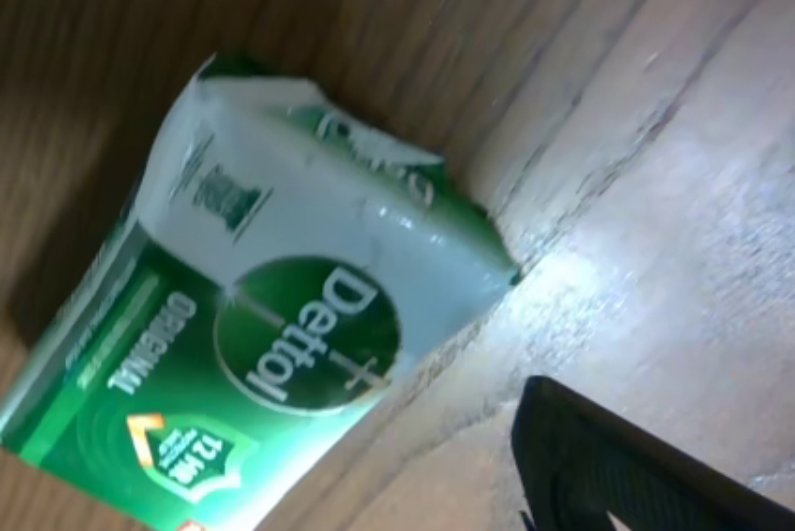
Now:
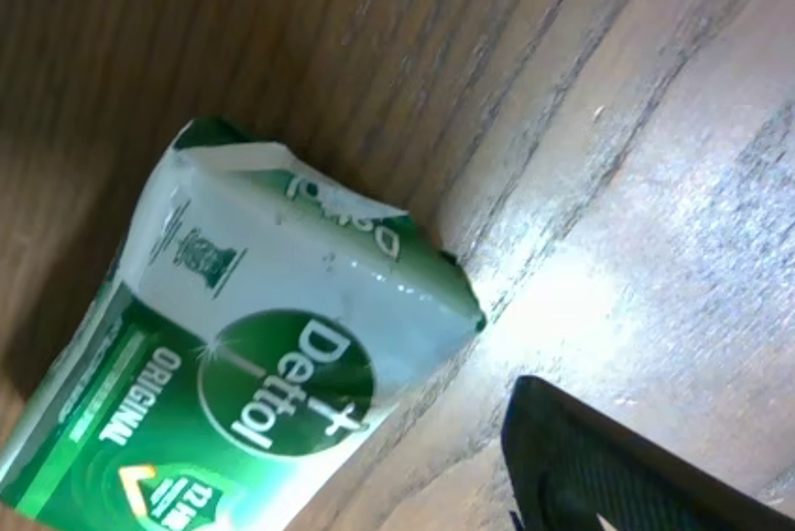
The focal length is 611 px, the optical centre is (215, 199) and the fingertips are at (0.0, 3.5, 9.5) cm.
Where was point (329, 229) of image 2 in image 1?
[361, 172]
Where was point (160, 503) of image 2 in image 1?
[168, 454]
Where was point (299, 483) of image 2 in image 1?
[312, 438]
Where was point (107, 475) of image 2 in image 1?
[114, 424]
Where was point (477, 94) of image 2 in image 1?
[519, 40]
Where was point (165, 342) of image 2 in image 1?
[181, 287]
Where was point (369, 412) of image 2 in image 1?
[392, 367]
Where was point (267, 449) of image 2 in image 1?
[282, 402]
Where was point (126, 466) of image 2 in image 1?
[134, 415]
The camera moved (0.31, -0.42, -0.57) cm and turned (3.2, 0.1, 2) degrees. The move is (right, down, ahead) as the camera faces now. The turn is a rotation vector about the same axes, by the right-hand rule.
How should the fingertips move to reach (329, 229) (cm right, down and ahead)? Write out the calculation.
Same point in image 1: (361, 172)
Lens distortion: small
With the camera's turn undone = (361, 172) rotated by (-3.2, -0.1, -2) degrees = (359, 201)
Disparity in x = 359 − 329 = 30 px
Pixels from centre = 359 − 215 = 144 px
Depth = (focal length × move right − pixels from centre × move ahead) ÷ disparity = (611 × 0.31 − 144 × (-0.57)) ÷ 30 = (189.41 − (-82.08)) ÷ 30 = 271.49 ÷ 30 = 9.0 cm
Right of the camera = (x − centre x) × depth ÷ focal length = (329 − 215) × 9.0 ÷ 611 = 1.7 cm
Down from the camera = (y − centre y) × depth ÷ focal length = (229 − 199) × 9.0 ÷ 611 = 0.4 cm
From the fingertips = (right, down, depth) − fingertips = (1.7, 0.4, 9.0) − (0.0, 3.5, 9.5) = (1.7, -3.1, -0.5) cm
Between the fingers? no
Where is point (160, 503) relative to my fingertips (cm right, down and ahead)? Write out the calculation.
Same point in image 1: (168, 454)
Lens distortion: small
With the camera's turn undone = (168, 454) rotated by (-3.2, -0.1, -2) degrees = (175, 497)
Disparity in x = 175 − 160 = 15 px
Pixels from centre = 175 − 215 = -40 px
Depth = (focal length × move right − pixels from centre × move ahead) ÷ disparity = (611 × 0.31 − (-40) × (-0.57)) ÷ 15 = (189.41 − 22.8) ÷ 15 = 166.61 ÷ 15 = 11.1 cm
Right of the camera = (x − centre x) × depth ÷ focal length = (160 − 215) × 11.1 ÷ 611 = -1.0 cm
Down from the camera = (y − centre y) × depth ÷ focal length = (503 − 199) × 11.1 ÷ 611 = 5.5 cm
From the fingertips = (right, down, depth) − fingertips = (-1.0, 5.5, 11.1) − (0.0, 3.5, 9.5) = (-1.0, 2.0, 1.6) cm
Between the fingers? no
